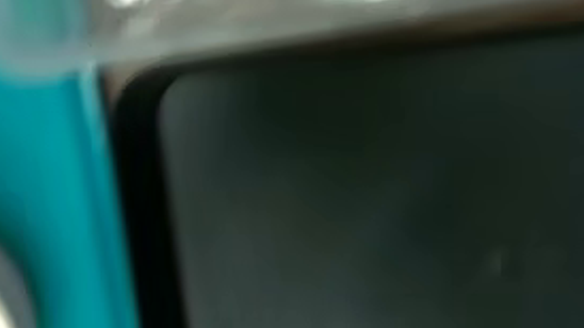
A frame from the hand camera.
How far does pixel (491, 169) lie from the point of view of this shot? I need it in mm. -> 272 mm
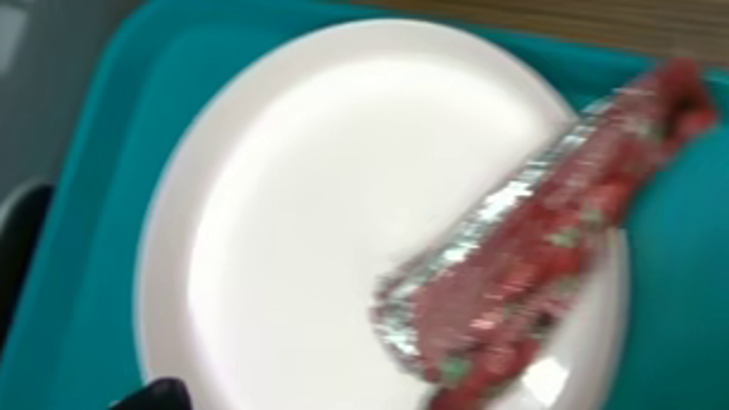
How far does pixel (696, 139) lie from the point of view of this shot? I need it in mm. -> 247 mm
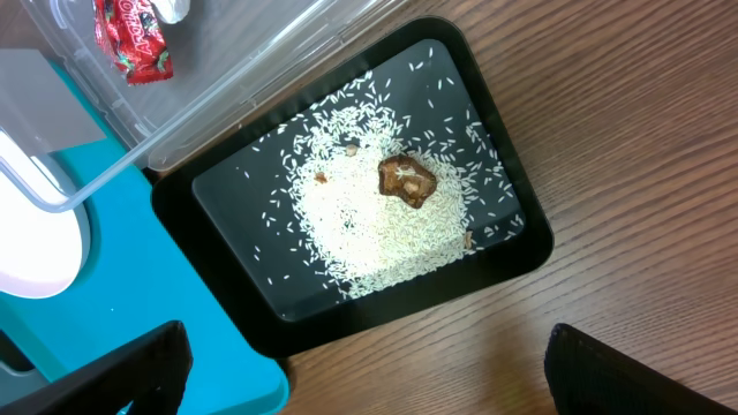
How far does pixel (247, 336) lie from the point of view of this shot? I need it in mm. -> 337 mm
